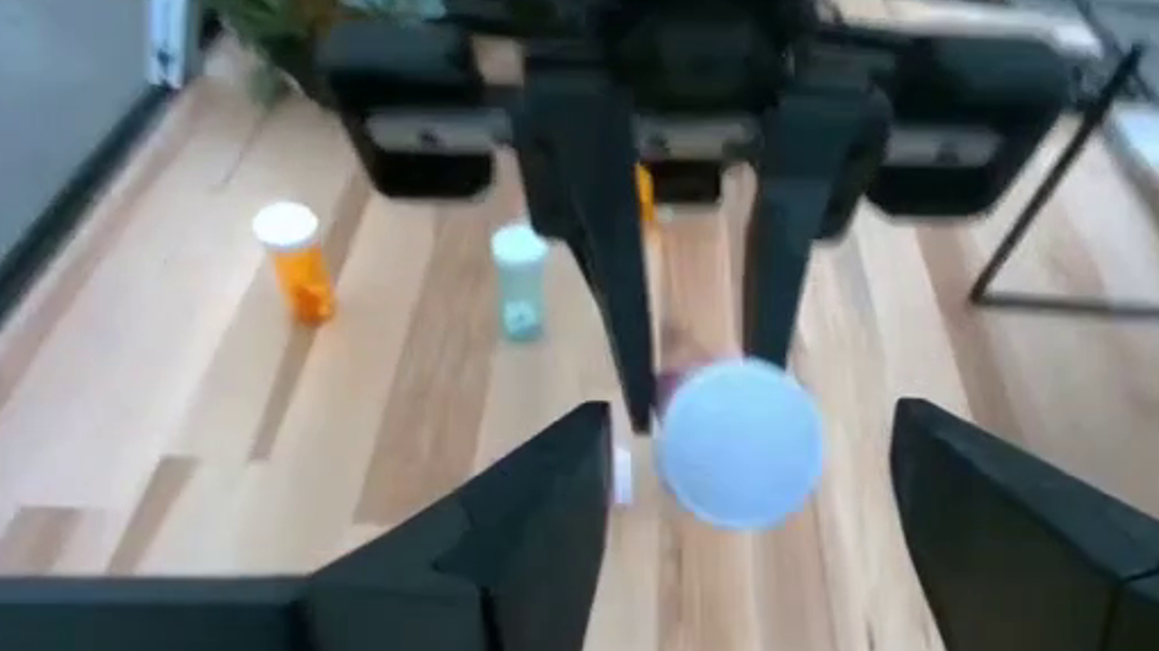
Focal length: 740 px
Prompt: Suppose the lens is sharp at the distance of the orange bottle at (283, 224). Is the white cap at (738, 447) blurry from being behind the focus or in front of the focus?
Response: in front of the focus

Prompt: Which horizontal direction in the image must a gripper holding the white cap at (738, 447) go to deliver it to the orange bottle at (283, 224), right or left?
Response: left

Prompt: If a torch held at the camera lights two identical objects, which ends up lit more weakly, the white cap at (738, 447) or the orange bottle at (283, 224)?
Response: the orange bottle

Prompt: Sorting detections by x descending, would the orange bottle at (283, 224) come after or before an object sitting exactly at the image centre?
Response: after

